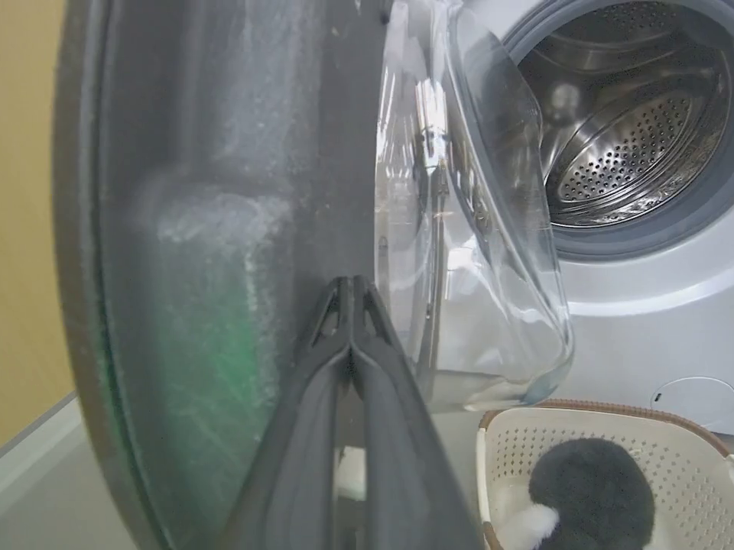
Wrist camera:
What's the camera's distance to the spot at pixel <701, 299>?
It's 481 millimeters away.

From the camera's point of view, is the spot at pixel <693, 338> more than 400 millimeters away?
Yes

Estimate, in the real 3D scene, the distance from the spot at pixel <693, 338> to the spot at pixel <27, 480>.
1121 millimeters or so.

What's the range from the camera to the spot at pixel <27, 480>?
It's roughly 649 millimeters from the lens.

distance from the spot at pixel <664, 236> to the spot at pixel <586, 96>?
I get 396 millimeters.

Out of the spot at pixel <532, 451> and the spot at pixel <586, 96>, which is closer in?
The spot at pixel <532, 451> is the nearer one.

